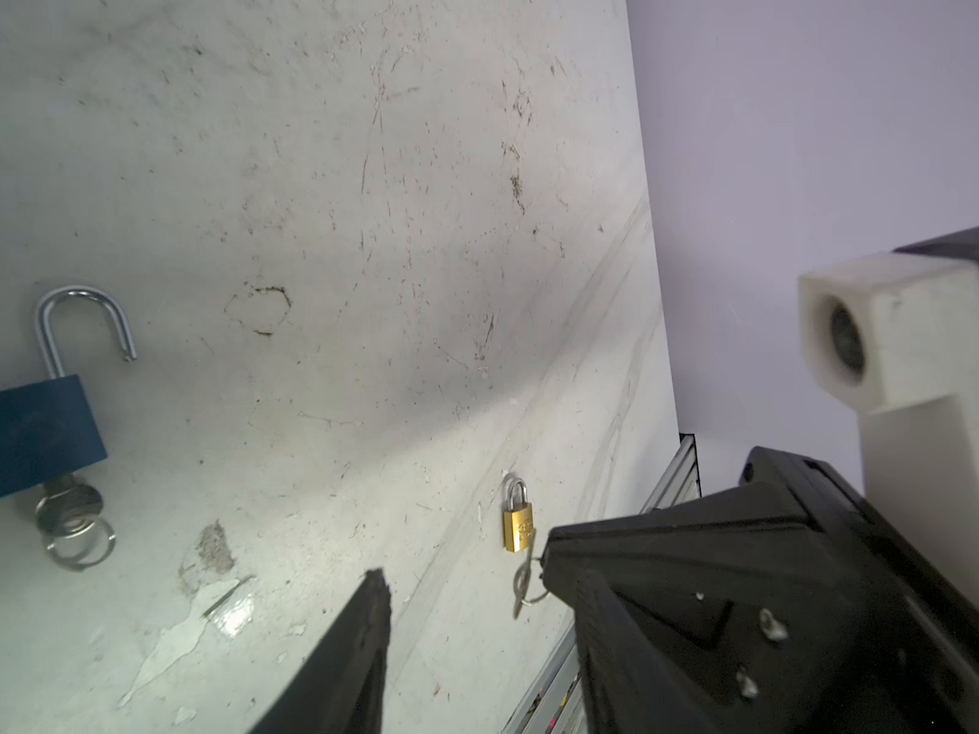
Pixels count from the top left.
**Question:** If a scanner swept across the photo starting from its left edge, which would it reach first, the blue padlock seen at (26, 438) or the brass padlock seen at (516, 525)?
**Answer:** the blue padlock

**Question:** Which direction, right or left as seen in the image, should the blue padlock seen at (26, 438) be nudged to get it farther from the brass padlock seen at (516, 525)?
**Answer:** left

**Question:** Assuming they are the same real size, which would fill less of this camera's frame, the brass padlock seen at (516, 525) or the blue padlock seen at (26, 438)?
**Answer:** the brass padlock

